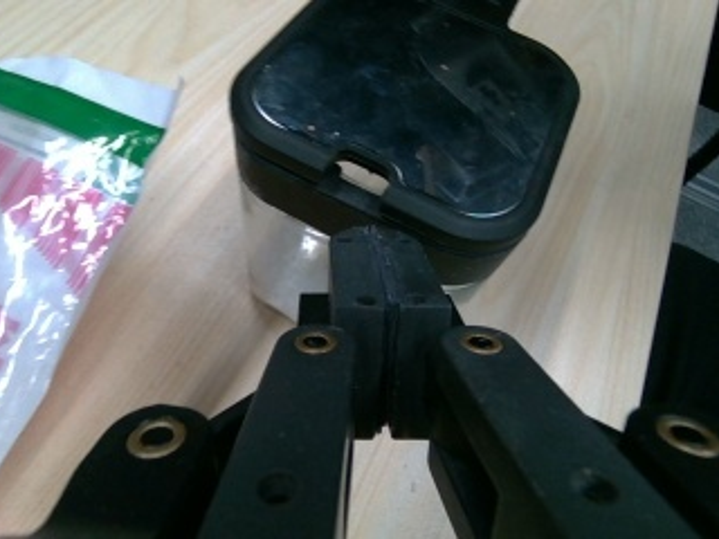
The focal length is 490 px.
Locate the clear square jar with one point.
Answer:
(281, 257)

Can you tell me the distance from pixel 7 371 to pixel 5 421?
0.44 inches

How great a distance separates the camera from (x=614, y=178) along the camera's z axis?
9.35 inches

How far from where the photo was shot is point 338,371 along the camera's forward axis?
2.60 inches

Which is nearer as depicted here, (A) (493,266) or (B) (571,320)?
(A) (493,266)

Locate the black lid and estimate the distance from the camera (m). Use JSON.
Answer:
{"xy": [412, 106], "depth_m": 0.109}

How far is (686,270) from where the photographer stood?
32.1 cm

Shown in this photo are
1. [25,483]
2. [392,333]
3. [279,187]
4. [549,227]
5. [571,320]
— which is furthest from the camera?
[549,227]

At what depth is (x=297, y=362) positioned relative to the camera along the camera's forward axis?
0.069 meters

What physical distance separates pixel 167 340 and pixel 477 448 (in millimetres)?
131

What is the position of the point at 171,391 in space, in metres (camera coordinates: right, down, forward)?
(-0.062, 0.040, 0.156)

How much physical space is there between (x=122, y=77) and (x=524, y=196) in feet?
0.358

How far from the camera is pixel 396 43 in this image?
0.391 feet

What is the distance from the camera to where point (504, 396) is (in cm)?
6.3

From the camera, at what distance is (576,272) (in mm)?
207

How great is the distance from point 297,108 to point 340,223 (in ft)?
0.092

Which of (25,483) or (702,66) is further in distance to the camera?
(702,66)

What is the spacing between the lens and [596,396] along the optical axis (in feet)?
0.593

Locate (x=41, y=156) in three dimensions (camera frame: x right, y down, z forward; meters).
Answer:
(-0.081, -0.029, 0.119)
